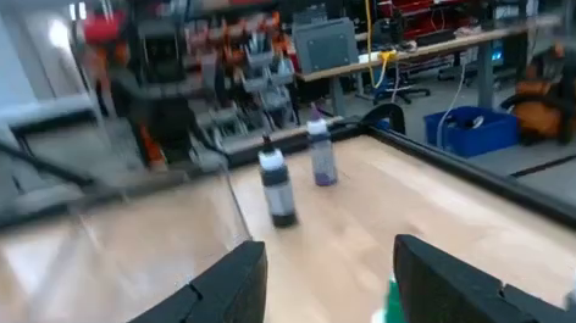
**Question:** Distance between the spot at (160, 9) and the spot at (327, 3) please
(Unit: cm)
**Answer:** 292.7 centimetres.

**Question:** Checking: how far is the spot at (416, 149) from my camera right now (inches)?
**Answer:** 24.8 inches.

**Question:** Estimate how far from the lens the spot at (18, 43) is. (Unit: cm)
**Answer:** 334.3 centimetres.

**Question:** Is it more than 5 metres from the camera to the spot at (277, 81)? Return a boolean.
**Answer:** False

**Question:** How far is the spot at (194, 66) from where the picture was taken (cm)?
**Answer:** 52.9 centimetres.

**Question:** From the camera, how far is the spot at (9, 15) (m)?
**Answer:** 3.286 metres.

